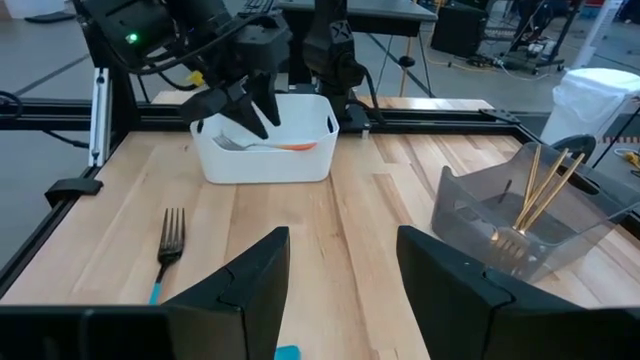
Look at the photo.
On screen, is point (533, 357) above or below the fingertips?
below

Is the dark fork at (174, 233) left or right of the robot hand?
left

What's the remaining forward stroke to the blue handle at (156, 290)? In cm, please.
15.7 cm

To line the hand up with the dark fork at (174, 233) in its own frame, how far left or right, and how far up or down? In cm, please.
17.4 cm to the left, 12.9 cm down

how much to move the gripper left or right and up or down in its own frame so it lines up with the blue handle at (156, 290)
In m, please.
0.166 m to the left, 0.151 m down

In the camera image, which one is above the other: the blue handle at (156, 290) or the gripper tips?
the gripper tips

